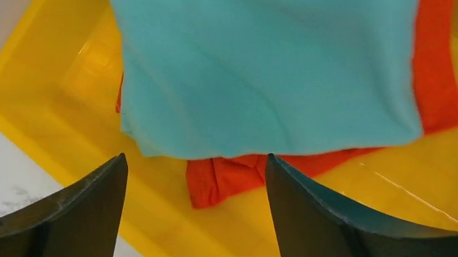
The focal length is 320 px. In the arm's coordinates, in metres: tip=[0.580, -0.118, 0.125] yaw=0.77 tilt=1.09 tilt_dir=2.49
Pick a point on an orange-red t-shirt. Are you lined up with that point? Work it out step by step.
Orange-red t-shirt: at (226, 175)
Going straight down, the gripper lands at: (228, 171)
Offset right in the image ≈ -0.001 m
Offset up in the image ≈ -0.003 m
Image right, in the arm's axes = (cos(yaw), sin(yaw)) = (cos(0.77), sin(0.77)) = (0.718, 0.696)
Image up, in the arm's axes = (-sin(yaw), cos(yaw)) = (-0.696, 0.718)
Move = offset right × image right + offset up × image up = -0.001 × (0.718, 0.696) + (-0.003) × (-0.696, 0.718) = (0.001, -0.003) m
Goal = tip + move = (0.580, -0.118) + (0.001, -0.003) = (0.581, -0.121) m
Distance to move = √(0.001² + (-0.003)²) = 0.003 m
Lined up (within 0.02 m)? 0.003 < 0.02, so yes
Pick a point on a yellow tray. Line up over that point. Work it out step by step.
Yellow tray: at (60, 109)
Going straight down, the gripper lands at: (228, 171)
Offset right in the image ≈ -0.142 m
Offset up in the image ≈ 0.054 m
Image right, in the arm's axes = (cos(yaw), sin(yaw)) = (cos(0.77), sin(0.77)) = (0.718, 0.696)
Image up, in the arm's axes = (-sin(yaw), cos(yaw)) = (-0.696, 0.718)
Move = offset right × image right + offset up × image up = -0.142 × (0.718, 0.696) + 0.054 × (-0.696, 0.718) = (-0.140, -0.060) m
Goal = tip + move = (0.580, -0.118) + (-0.140, -0.060) = (0.440, -0.178) m
Distance to move = √((-0.140)² + (-0.060)²) = 0.152 m
Lined up already (within 0.02 m)? 0.152 ≥ 0.02, so no
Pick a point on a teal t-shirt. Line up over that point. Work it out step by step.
Teal t-shirt: at (266, 28)
Going straight down, the gripper lands at: (228, 171)
Offset right in the image ≈ 0.033 m
Offset up in the image ≈ 0.086 m
Image right, in the arm's axes = (cos(yaw), sin(yaw)) = (cos(0.77), sin(0.77)) = (0.718, 0.696)
Image up, in the arm's axes = (-sin(yaw), cos(yaw)) = (-0.696, 0.718)
Move = offset right × image right + offset up × image up = 0.033 × (0.718, 0.696) + 0.086 × (-0.696, 0.718) = (-0.036, 0.085) m
Goal = tip + move = (0.580, -0.118) + (-0.036, 0.085) = (0.544, -0.033) m
Distance to move = √((-0.036)² + 0.085²) = 0.092 m
Lined up already (within 0.02 m)? 0.092 ≥ 0.02, so no
